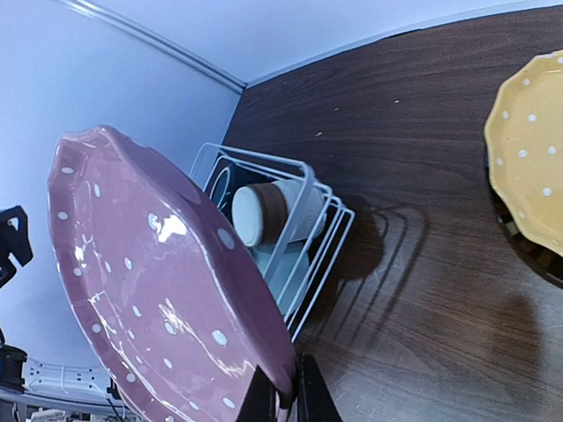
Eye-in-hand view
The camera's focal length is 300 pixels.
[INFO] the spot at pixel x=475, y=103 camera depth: 27.1 centimeters.
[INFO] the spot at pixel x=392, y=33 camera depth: 40.1 centimeters.
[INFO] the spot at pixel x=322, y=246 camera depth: 33.7 centimeters.
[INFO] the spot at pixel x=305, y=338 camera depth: 35.1 centimeters.
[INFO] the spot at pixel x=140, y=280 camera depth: 13.9 centimeters.
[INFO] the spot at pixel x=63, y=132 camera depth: 53.7 centimeters.
